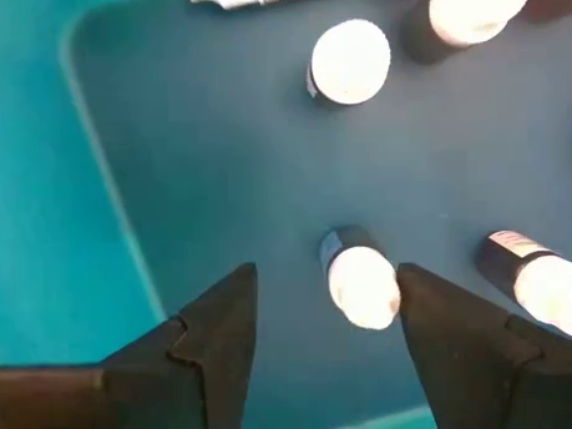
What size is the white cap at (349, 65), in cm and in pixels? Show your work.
Physical span ≈ 1.8 cm
Edge pixels: (340, 102), (361, 20)
Apparent span = √((361 - 340)² + (102 - 20)²) = 85 px
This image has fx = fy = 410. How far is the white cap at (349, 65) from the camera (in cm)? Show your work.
Depth = focal length × physical span / apparent span = 410 × 1.8 / 85 = 8.7 cm
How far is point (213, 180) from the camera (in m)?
0.136
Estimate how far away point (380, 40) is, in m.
0.087
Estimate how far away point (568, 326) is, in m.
0.101
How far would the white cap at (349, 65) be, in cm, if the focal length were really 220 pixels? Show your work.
Depth = focal length × physical span / apparent span = 220 × 1.8 / 85 = 4.7 cm
